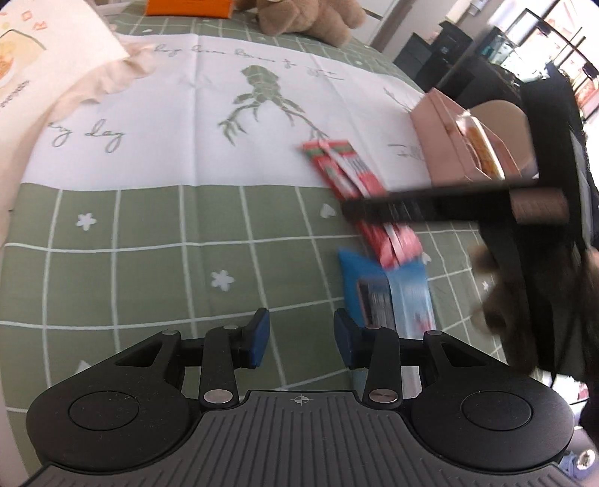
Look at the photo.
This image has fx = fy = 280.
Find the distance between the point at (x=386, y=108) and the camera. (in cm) Roughly 37.8cm.
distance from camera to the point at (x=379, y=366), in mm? Roughly 75mm.
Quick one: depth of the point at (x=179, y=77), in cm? Roughly 24.5cm.
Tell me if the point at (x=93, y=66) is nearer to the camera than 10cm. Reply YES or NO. NO.
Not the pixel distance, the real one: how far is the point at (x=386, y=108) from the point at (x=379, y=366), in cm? Roughly 40.6cm.
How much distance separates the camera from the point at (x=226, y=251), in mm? Roughly 181mm.
